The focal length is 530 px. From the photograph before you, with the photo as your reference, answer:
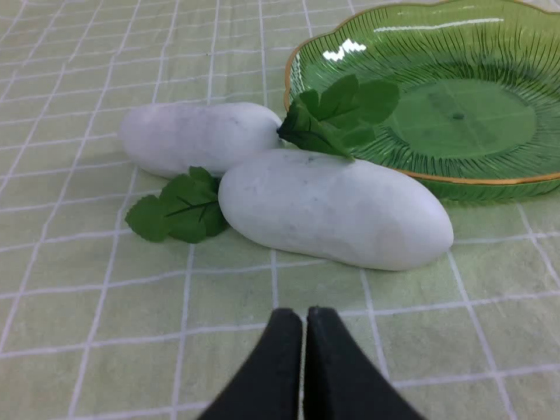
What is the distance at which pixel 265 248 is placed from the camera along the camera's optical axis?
0.998 ft

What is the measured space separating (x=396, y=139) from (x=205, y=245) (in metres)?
0.159

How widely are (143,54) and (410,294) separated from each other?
0.389 m

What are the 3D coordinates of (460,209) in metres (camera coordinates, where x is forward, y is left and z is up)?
(0.310, -0.107, 0.000)

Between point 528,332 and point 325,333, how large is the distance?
184mm

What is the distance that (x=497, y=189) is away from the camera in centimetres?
29.3

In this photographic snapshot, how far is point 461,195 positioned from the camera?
303mm

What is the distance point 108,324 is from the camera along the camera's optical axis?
0.276 metres

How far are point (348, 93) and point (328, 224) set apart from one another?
0.283 ft

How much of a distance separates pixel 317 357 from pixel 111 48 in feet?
1.746

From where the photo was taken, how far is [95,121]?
44.3cm

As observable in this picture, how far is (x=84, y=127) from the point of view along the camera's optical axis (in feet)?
1.430

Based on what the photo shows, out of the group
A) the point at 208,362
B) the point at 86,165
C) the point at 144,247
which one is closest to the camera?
the point at 208,362

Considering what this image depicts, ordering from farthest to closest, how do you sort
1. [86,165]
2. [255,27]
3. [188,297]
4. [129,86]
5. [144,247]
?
[255,27]
[129,86]
[86,165]
[144,247]
[188,297]

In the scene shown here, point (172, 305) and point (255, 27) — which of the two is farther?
point (255, 27)

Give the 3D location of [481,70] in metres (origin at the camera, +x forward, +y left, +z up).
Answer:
(0.425, -0.163, 0.112)

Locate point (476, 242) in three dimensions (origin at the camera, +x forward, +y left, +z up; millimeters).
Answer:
(290, -109, -18)

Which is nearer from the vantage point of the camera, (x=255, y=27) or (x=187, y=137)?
(x=187, y=137)

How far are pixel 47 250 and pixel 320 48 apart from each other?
0.818ft

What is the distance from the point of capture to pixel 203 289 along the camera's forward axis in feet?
0.937

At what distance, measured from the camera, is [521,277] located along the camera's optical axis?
0.884 ft

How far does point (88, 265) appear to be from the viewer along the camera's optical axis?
0.312 metres

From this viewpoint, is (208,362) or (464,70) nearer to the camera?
(208,362)
